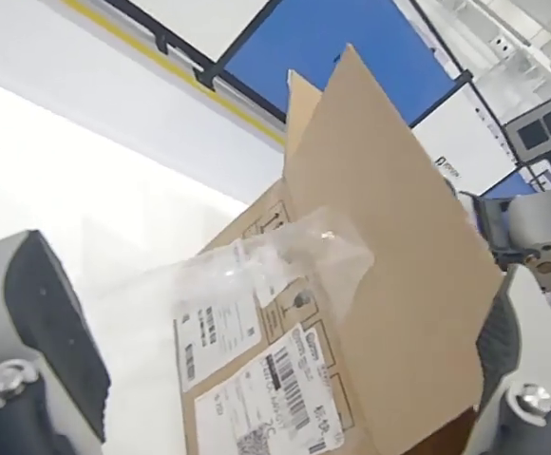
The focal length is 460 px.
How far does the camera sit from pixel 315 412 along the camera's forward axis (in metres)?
0.265

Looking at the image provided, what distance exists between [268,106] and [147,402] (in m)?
2.811

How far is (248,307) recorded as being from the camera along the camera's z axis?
339 millimetres

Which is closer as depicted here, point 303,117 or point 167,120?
point 303,117

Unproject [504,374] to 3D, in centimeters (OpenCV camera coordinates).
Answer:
(4.7, 3.0, 9.0)

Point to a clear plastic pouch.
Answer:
(283,253)

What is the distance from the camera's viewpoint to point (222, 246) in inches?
15.64

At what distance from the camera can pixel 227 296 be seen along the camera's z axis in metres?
0.361

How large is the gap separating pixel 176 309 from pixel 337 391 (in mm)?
197

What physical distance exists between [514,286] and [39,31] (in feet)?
6.883

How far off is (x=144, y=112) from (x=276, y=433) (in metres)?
1.942

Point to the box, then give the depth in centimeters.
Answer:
(265, 407), 29.2 centimeters

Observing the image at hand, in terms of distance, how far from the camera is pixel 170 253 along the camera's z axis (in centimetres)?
47.5

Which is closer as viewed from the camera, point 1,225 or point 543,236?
point 543,236

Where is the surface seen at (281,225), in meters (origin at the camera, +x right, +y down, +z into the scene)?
(0.005, -0.001, 0.344)

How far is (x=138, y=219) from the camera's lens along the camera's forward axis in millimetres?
469

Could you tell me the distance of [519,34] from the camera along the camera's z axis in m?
6.336

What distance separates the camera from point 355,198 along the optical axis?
0.281 metres

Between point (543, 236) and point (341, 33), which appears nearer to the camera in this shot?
point (543, 236)
